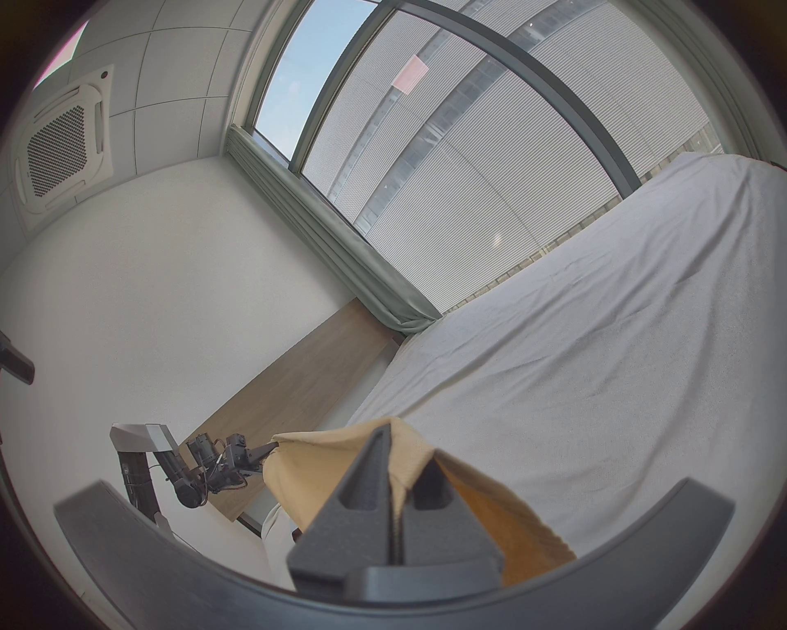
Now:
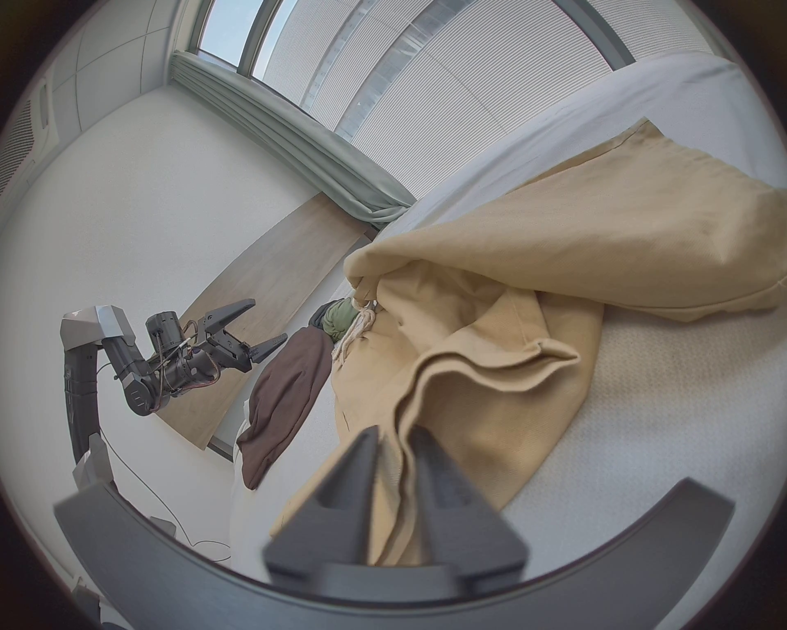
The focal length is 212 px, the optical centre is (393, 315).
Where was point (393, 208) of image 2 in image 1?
[419, 320]
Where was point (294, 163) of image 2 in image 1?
[335, 269]
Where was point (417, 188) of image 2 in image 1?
[442, 300]
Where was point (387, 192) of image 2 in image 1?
[414, 307]
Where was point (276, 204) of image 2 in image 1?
[318, 305]
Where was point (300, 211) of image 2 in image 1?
[338, 315]
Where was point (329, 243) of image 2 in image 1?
[362, 348]
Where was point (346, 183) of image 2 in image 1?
[380, 295]
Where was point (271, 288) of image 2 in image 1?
[309, 389]
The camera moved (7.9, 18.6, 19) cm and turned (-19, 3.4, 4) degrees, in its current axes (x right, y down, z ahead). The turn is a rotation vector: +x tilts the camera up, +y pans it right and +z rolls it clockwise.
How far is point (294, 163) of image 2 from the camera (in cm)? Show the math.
Match in image 1: (335, 269)
Lens distortion: too large to triangulate
Depth ≈ 105.4 cm
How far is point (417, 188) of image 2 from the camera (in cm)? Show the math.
Match in image 1: (442, 300)
Lens distortion: too large to triangulate
Depth ≈ 113.5 cm
